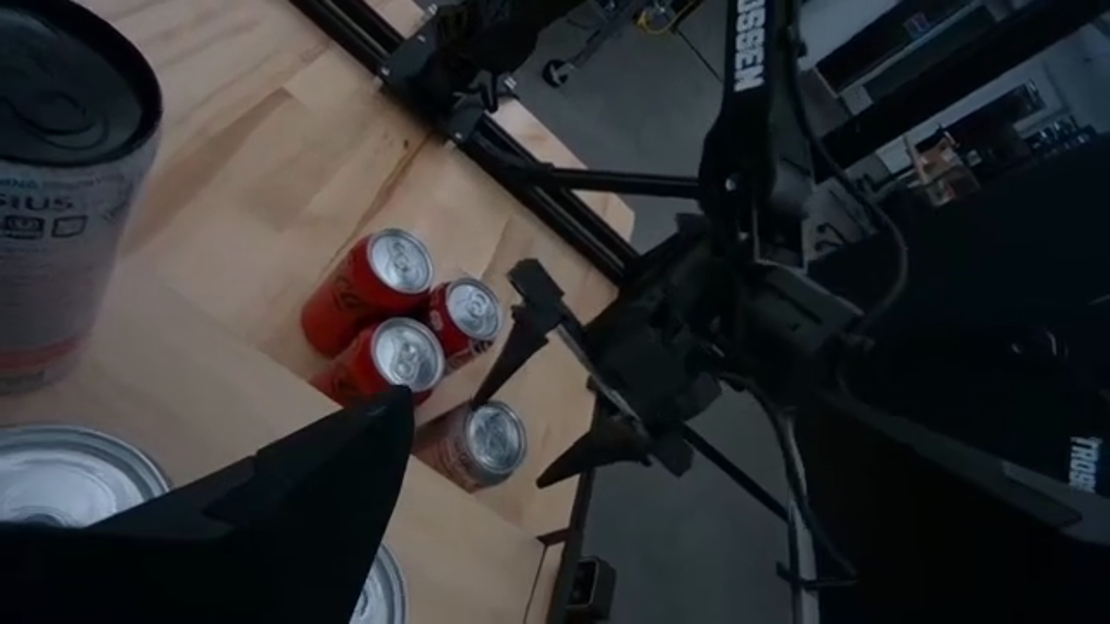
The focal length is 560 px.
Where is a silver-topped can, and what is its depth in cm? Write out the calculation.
Pixel: (472, 442)
Endpoints: (452, 411), (495, 485)
Size in the image = sqrt((495 - 452)^2 + (485 - 411)^2) = 86 px
Real size: about 6.0 cm
Distance = focal length * real size / size in the image = 560 * 6.0 / 86 = 39.1 cm
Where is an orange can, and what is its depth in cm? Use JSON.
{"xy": [375, 288], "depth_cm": 40.4}
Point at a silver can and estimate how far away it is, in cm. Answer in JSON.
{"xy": [78, 475], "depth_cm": 13.3}
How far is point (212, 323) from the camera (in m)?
0.283
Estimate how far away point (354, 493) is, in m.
0.082
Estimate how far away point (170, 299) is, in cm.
27.5
